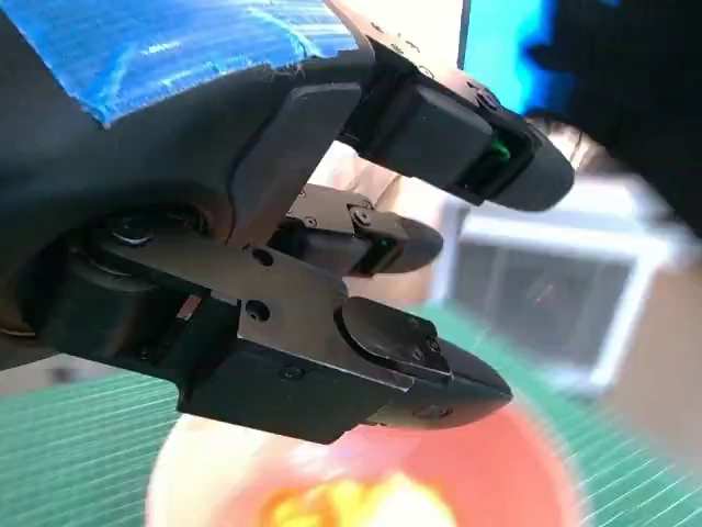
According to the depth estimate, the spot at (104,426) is 35.0 cm from the camera.
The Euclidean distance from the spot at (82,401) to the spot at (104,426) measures 4.4 cm.
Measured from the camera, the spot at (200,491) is 19.7 cm away.
